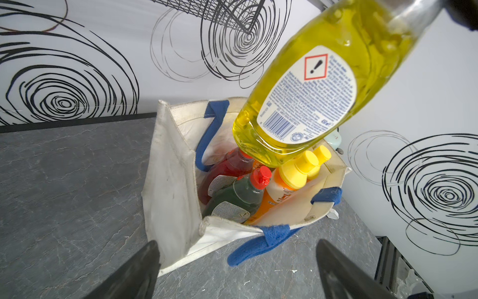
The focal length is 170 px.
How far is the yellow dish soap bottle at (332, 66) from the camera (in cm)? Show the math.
Actual size ~ 7.9 cm
Endpoints: (296, 33), (369, 100)
Size in pixels = sqrt((369 - 296)**2 + (100 - 33)**2) = 99 px
Depth = focal length * actual size / size in pixels = 170 * 7.9 / 99 = 13.6 cm
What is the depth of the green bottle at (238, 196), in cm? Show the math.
Actual size ~ 6.9 cm
Endpoints: (230, 183), (250, 215)
Size in pixels = sqrt((250 - 230)**2 + (215 - 183)**2) = 38 px
Depth = focal length * actual size / size in pixels = 170 * 6.9 / 38 = 30.9 cm
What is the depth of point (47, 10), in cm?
27.0
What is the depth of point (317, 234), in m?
0.507
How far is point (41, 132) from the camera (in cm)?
33.3
